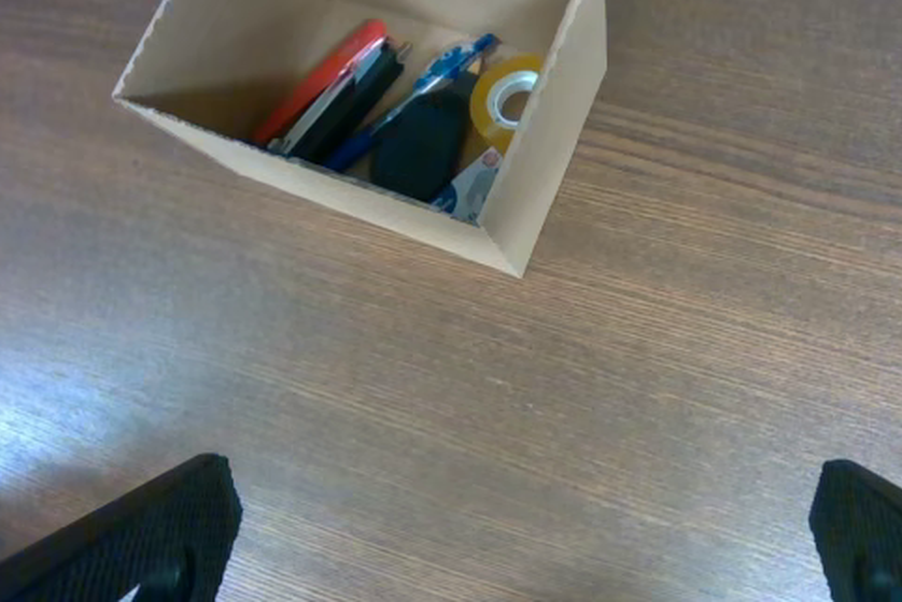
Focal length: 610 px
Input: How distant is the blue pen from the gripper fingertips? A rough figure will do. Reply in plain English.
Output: The distance separating the blue pen from the fingertips is 0.30 meters.
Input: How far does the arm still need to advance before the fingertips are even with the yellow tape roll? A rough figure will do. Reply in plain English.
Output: The approach depth from the fingertips to the yellow tape roll is about 0.28 meters.
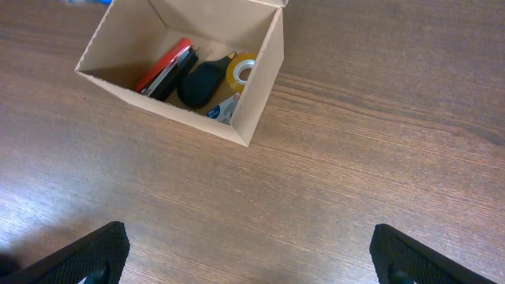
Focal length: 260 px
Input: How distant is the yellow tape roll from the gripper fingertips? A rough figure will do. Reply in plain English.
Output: The distance separating the yellow tape roll from the fingertips is 0.29 meters.
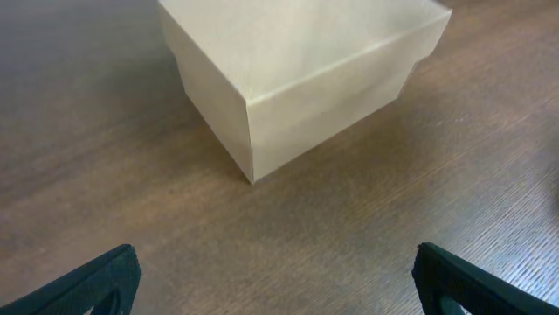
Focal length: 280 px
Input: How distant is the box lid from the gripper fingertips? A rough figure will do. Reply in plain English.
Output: The distance separating the box lid from the fingertips is 0.15 meters.
